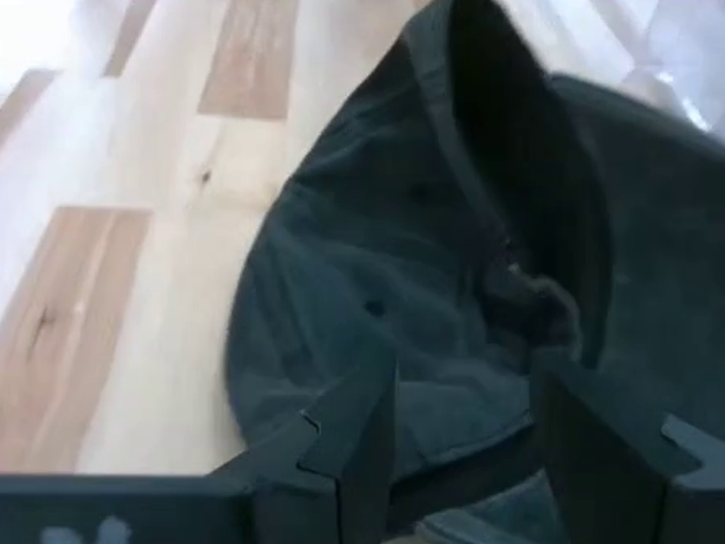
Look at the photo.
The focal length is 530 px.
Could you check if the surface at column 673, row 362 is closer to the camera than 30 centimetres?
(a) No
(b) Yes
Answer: (b) Yes
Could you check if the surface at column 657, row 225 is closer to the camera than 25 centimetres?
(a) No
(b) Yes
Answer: (b) Yes
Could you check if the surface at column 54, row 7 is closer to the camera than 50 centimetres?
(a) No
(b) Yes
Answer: (b) Yes
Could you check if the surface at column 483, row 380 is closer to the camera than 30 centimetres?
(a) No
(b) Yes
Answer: (b) Yes
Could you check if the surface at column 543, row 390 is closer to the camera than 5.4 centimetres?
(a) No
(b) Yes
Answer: (a) No
